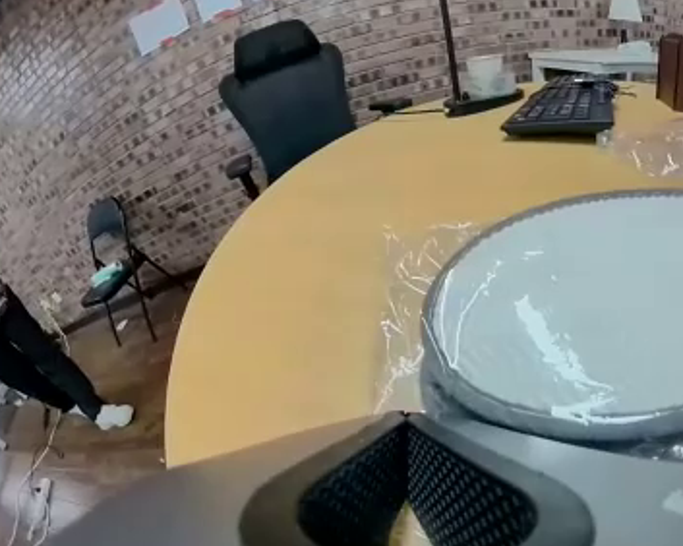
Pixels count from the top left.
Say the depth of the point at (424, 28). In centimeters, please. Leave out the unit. 118.4
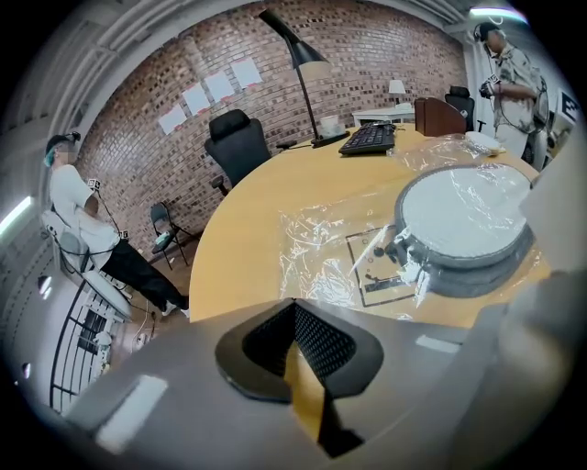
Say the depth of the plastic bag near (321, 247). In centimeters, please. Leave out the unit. 14.2
